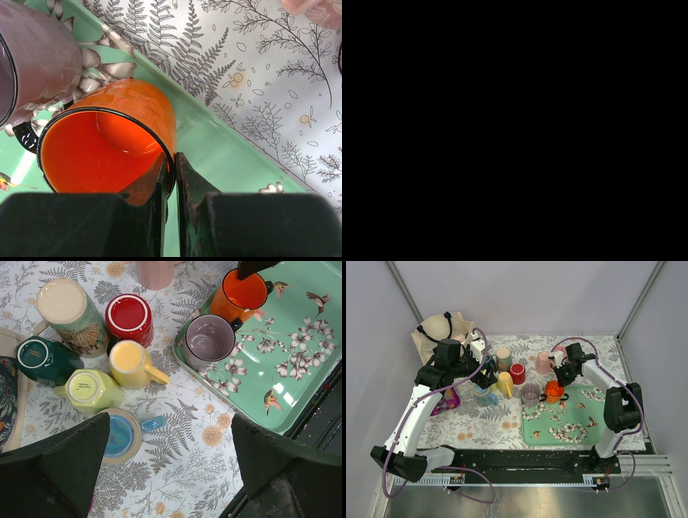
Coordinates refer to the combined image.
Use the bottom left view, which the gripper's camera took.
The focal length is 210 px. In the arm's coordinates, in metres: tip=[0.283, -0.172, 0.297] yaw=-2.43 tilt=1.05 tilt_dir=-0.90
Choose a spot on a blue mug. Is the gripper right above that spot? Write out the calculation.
Blue mug: pixel (121, 435)
Spot straight below the gripper: (162, 424)
Offset right in the picture: about -0.063 m
Offset up in the picture: about -0.017 m
Picture right, in the arm's axes = (cos(yaw), sin(yaw)) = (cos(-2.43), sin(-2.43)) = (-0.757, -0.653)
Picture up, in the arm's axes = (-sin(yaw), cos(yaw)) = (0.653, -0.757)
Move = offset right * picture right + offset up * picture up = -0.063 * (-0.757, -0.653) + (-0.017) * (0.653, -0.757) = (0.037, 0.054) m
New position = tip + move = (0.283, -0.172) + (0.037, 0.054) = (0.320, -0.118) m
Length of the move = sqrt(0.037^2 + 0.054^2) = 0.065 m
Lined up (within 0.02 m)? 0.065 >= 0.02, so no
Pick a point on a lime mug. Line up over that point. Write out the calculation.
Lime mug: pixel (89, 389)
Spot straight below the gripper: (162, 424)
Offset right in the picture: about -0.115 m
Offset up in the picture: about 0.052 m
Picture right, in the arm's axes = (cos(yaw), sin(yaw)) = (cos(-2.43), sin(-2.43)) = (-0.757, -0.653)
Picture up, in the arm's axes = (-sin(yaw), cos(yaw)) = (0.653, -0.757)
Move = offset right * picture right + offset up * picture up = -0.115 * (-0.757, -0.653) + 0.052 * (0.653, -0.757) = (0.121, 0.036) m
New position = tip + move = (0.283, -0.172) + (0.121, 0.036) = (0.404, -0.136) m
Length of the move = sqrt(0.121^2 + 0.036^2) = 0.126 m
Lined up before the move (within 0.02 m)? 0.126 >= 0.02, so no
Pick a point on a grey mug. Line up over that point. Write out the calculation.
Grey mug: pixel (209, 341)
Spot straight below the gripper: (162, 424)
Offset right in the picture: about 0.097 m
Offset up in the picture: about 0.177 m
Picture right, in the arm's axes = (cos(yaw), sin(yaw)) = (cos(-2.43), sin(-2.43)) = (-0.757, -0.653)
Picture up, in the arm's axes = (-sin(yaw), cos(yaw)) = (0.653, -0.757)
Move = offset right * picture right + offset up * picture up = 0.097 * (-0.757, -0.653) + 0.177 * (0.653, -0.757) = (0.042, -0.197) m
New position = tip + move = (0.283, -0.172) + (0.042, -0.197) = (0.325, -0.369) m
Length of the move = sqrt(0.042^2 + (-0.197)^2) = 0.201 m
Lined up before the move (within 0.02 m)? 0.201 >= 0.02, so no
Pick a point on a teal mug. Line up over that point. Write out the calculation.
Teal mug: pixel (37, 357)
Spot straight below the gripper: (162, 424)
Offset right in the picture: about -0.197 m
Offset up in the picture: about 0.100 m
Picture right, in the arm's axes = (cos(yaw), sin(yaw)) = (cos(-2.43), sin(-2.43)) = (-0.757, -0.653)
Picture up, in the arm's axes = (-sin(yaw), cos(yaw)) = (0.653, -0.757)
Move = offset right * picture right + offset up * picture up = -0.197 * (-0.757, -0.653) + 0.100 * (0.653, -0.757) = (0.214, 0.053) m
New position = tip + move = (0.283, -0.172) + (0.214, 0.053) = (0.497, -0.119) m
Length of the move = sqrt(0.214^2 + 0.053^2) = 0.220 m
Lined up before the move (within 0.02 m)? 0.220 >= 0.02, so no
